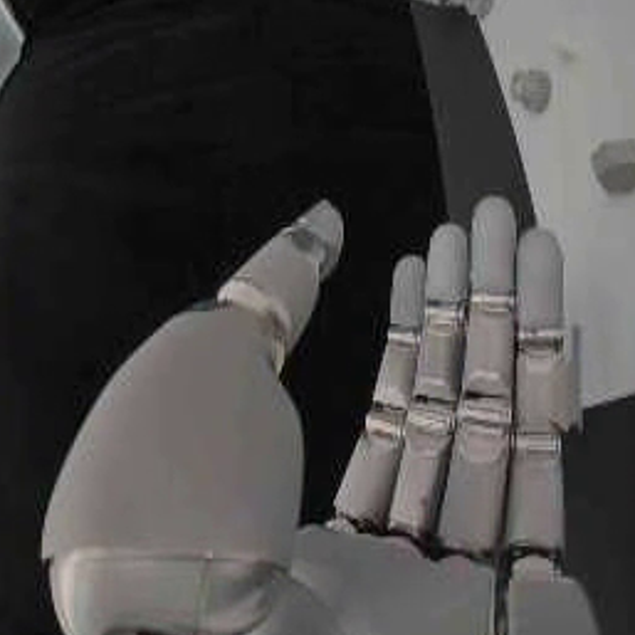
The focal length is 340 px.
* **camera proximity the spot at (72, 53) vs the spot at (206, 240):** the spot at (206, 240)
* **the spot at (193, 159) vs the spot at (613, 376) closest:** the spot at (613, 376)
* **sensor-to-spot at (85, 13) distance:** 124 centimeters
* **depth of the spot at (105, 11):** 123 centimeters
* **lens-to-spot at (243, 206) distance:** 86 centimeters
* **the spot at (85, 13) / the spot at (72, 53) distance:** 33 centimeters
